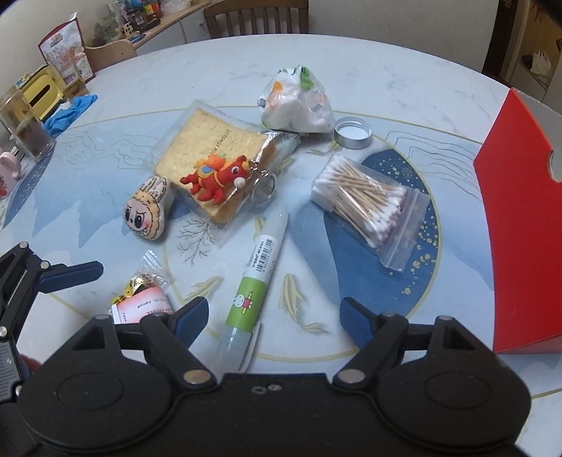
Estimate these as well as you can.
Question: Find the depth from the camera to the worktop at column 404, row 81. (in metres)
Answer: Approx. 0.306 m.

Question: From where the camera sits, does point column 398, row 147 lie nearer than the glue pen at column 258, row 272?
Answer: No.

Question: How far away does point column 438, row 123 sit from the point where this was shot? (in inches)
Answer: Approx. 10.1 in.

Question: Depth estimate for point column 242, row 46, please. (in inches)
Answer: Approx. 16.2 in.

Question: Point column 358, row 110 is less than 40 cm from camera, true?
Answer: Yes.

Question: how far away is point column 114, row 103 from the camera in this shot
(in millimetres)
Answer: Approx. 380 mm.

